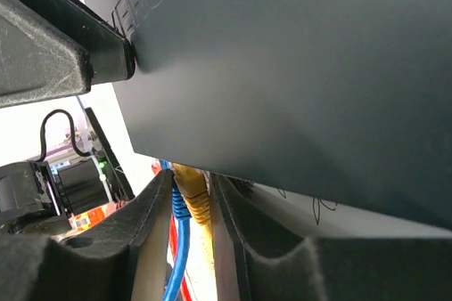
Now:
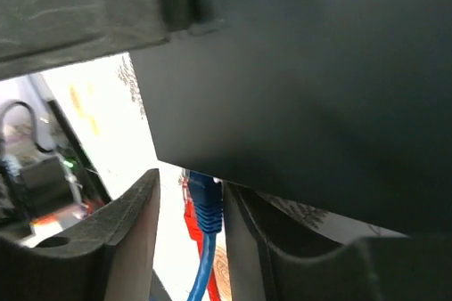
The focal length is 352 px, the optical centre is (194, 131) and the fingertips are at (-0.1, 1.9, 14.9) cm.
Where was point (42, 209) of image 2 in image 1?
[77, 205]
